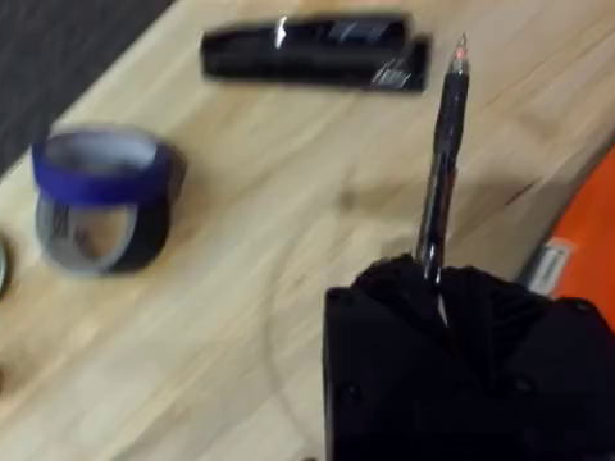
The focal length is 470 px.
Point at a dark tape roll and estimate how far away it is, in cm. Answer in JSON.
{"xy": [60, 234], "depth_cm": 39.0}
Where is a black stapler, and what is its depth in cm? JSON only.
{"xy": [342, 50], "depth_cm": 31.5}
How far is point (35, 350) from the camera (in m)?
0.427
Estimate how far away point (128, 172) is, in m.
0.338
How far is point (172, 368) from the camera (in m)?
0.394
